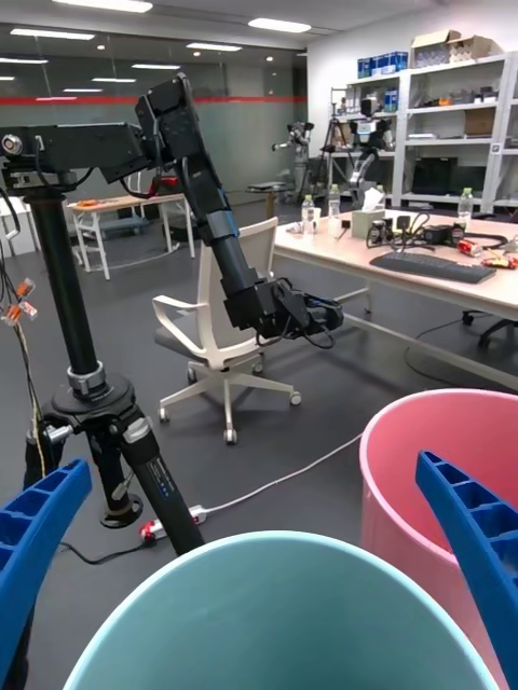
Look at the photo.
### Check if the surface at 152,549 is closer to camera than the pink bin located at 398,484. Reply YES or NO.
NO

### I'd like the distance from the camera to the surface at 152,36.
6.04 metres

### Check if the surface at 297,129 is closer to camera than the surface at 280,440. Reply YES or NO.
NO

